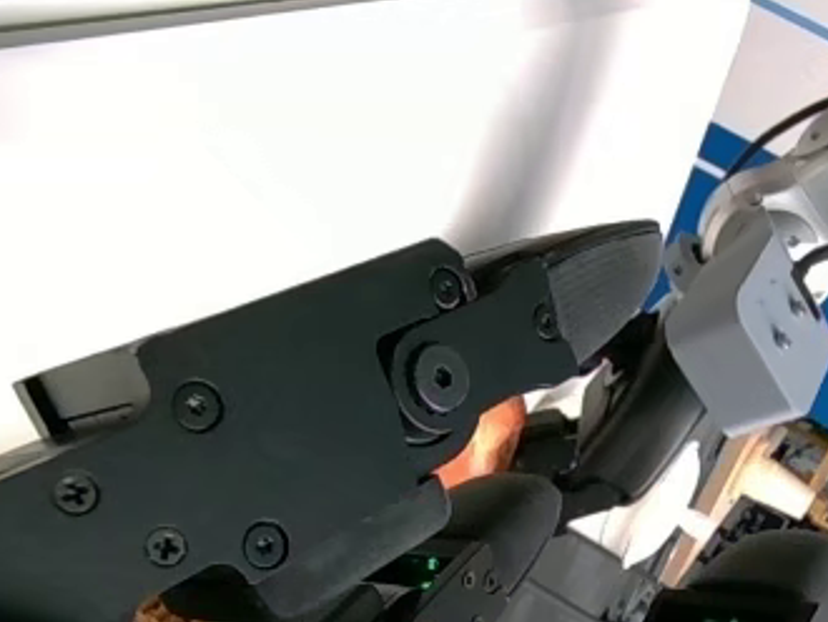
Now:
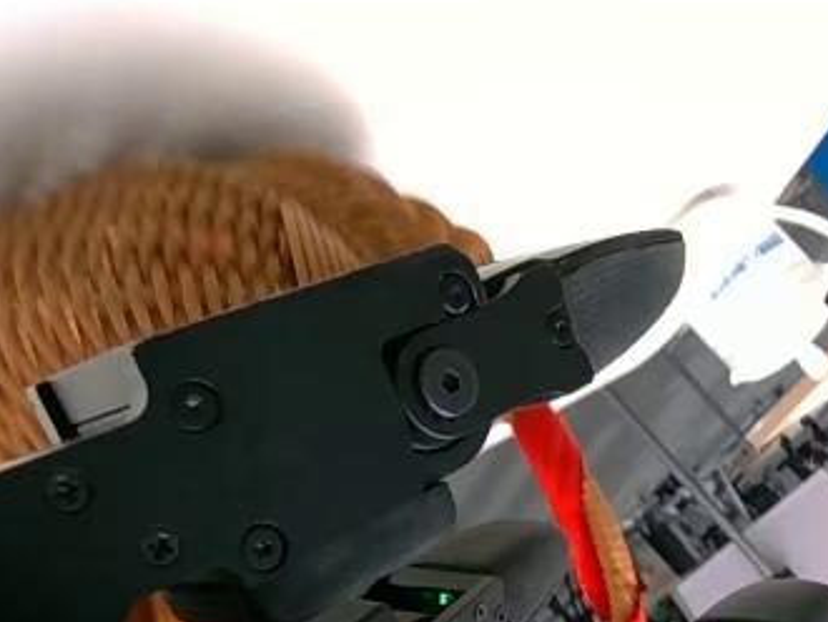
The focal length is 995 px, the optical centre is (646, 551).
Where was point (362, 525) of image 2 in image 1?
on the gripper
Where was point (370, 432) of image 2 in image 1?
on the gripper
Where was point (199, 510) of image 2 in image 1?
on the gripper
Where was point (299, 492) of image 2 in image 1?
on the gripper
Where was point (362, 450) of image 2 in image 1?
on the gripper
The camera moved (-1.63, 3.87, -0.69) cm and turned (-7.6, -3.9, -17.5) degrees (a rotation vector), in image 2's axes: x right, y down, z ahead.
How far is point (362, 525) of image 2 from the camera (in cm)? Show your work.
Same point in image 1: it moves with the camera, so can't triangulate
Estimated depth ≈ 8.4 cm
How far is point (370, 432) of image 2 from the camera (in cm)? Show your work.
Same point in image 1: it moves with the camera, so can't triangulate
Estimated depth ≈ 8.4 cm
